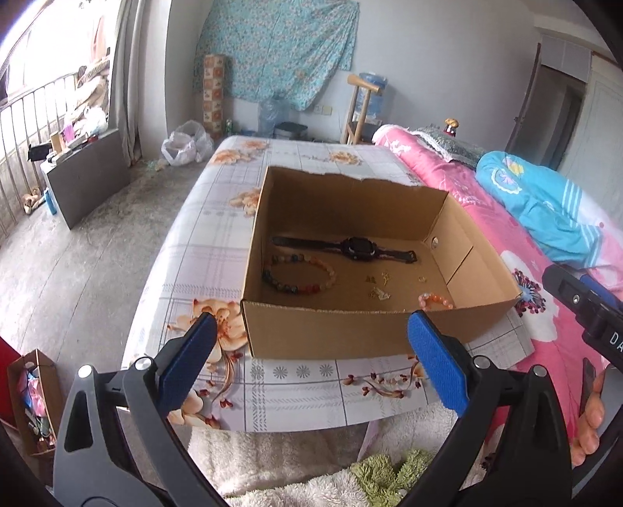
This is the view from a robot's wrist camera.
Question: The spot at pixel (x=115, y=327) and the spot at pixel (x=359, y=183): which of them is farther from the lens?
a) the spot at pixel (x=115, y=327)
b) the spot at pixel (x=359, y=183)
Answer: a

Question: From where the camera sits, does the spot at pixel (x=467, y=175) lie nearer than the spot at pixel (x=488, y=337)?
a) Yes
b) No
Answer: b

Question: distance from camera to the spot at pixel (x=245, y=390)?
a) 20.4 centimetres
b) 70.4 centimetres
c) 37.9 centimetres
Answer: a

